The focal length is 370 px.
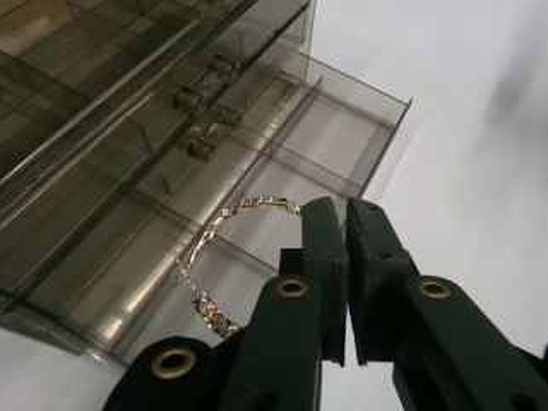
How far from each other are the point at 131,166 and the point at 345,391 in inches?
5.91

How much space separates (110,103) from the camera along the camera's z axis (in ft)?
0.444

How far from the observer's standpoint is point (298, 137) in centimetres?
26.7

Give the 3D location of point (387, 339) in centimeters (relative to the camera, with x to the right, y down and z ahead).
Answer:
(2.4, 2.9, 7.7)

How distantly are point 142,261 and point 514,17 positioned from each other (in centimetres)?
40.7

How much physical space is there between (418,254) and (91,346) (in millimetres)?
190

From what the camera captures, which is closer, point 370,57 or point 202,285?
point 202,285

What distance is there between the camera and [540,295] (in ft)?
0.709

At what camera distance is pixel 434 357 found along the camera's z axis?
0.184 ft

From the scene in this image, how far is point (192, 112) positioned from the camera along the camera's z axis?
161 mm

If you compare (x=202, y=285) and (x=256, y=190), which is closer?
(x=202, y=285)

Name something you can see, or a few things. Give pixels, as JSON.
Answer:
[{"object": "gold chain bracelet", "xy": [244, 206]}]

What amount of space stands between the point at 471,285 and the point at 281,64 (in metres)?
0.185

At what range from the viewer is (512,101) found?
0.296m

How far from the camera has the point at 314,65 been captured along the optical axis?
0.907 ft

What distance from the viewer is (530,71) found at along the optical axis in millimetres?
315

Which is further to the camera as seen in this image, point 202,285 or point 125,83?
point 202,285

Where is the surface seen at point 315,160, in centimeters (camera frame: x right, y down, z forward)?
(3.0, -3.2, 25.9)
